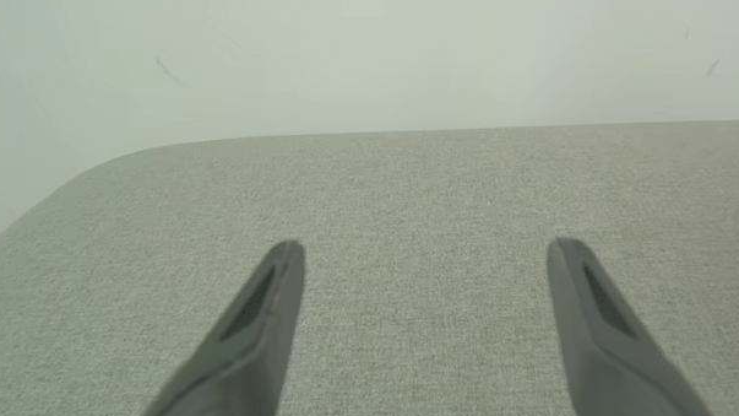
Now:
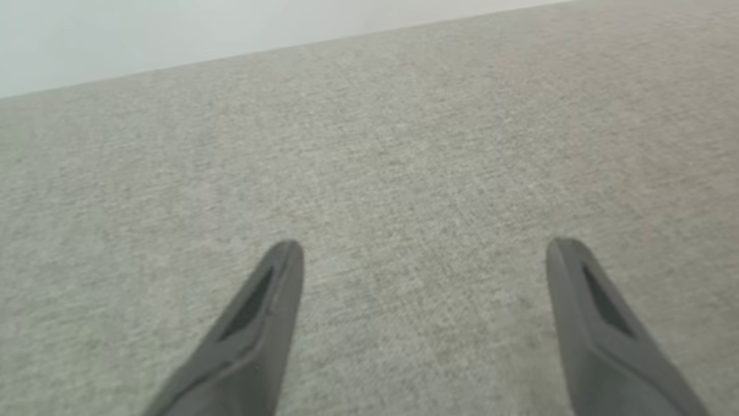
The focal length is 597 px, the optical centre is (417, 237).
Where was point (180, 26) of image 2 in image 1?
[482, 106]
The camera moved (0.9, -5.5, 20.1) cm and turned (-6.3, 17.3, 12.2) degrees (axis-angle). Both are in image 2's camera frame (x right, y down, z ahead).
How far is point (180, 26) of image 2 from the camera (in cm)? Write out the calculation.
Same point in image 1: (482, 106)
Lens distortion: small
Without the rotation = (482, 106) rotated by (6.3, -17.3, -12.2) degrees = (262, 40)
Disparity in x = 262 - 180 = 82 px
Pixels from centre = 262 - 417 = -155 px
Depth = (focal length × move right - pixels from centre × move ahead) / disparity = (597 × 0.9 - (-155) × 20.1) / 82 = (537.3 - (-3115.5)) / 82 = 3652.8 / 82 = 44.5 cm
